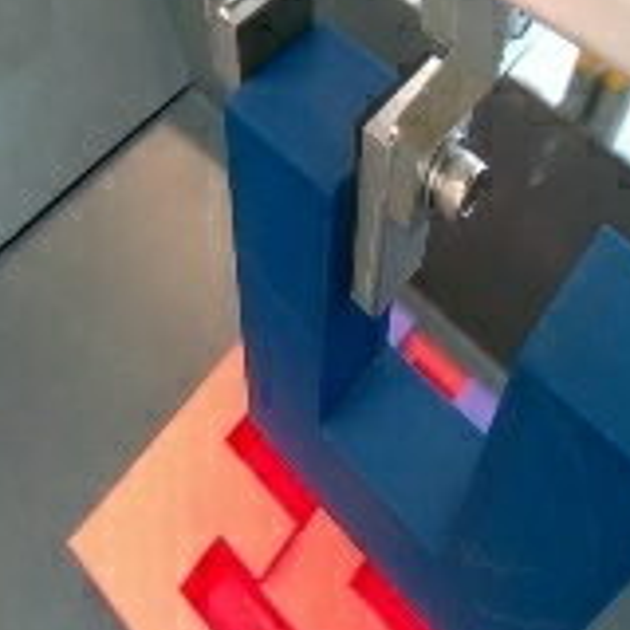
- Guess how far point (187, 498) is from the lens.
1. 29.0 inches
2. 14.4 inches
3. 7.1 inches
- 2
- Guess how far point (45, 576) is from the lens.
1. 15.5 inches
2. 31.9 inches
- 1
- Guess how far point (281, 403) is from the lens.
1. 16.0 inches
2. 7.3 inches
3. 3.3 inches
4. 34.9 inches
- 2
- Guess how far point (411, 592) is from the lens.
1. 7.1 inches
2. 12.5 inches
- 1
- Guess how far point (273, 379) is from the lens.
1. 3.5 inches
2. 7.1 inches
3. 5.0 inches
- 2
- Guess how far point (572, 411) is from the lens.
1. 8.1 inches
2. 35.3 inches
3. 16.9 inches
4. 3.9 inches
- 4
